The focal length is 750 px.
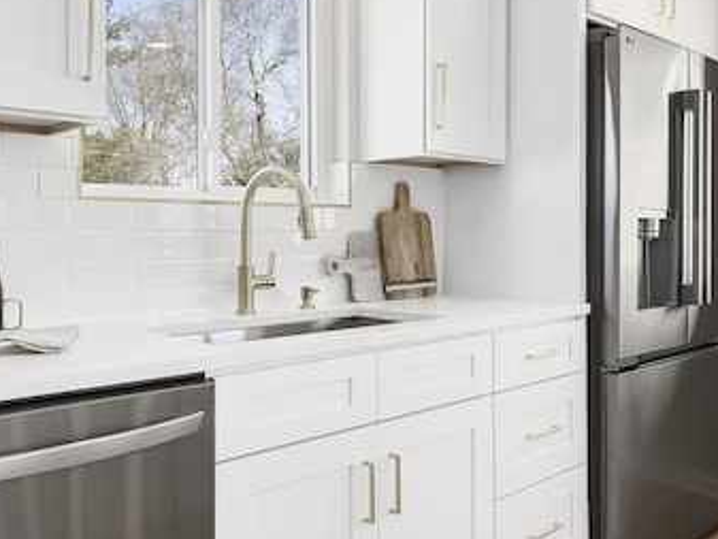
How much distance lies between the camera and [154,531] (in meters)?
1.42

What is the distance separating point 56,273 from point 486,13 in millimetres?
1589

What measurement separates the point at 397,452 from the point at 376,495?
0.37 feet

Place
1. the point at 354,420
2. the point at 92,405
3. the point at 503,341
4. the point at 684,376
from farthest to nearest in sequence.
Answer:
the point at 684,376 → the point at 503,341 → the point at 354,420 → the point at 92,405

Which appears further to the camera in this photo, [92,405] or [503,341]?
[503,341]

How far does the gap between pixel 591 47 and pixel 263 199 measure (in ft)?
3.85

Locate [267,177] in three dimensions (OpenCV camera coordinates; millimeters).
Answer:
(-264, -270, 2233)

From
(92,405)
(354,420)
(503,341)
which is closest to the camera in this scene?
(92,405)

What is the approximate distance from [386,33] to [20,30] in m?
1.24

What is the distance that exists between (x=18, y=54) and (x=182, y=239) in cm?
75

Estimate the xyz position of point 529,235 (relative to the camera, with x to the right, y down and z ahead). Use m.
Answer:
(0.59, -0.12, 2.56)

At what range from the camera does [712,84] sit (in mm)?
2711

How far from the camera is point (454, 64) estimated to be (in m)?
2.43

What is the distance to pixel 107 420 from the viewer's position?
1.35 metres

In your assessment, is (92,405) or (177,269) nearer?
(92,405)

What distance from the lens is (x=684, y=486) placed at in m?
2.64

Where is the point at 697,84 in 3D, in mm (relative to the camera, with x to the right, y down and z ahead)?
(1229, -672, 2622)

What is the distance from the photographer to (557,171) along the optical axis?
2.46 metres

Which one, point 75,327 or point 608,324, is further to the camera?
point 608,324

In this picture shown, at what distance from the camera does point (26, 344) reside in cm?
148

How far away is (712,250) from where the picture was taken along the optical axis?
2.70m

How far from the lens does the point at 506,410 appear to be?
7.08 ft

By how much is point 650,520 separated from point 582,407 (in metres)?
0.47
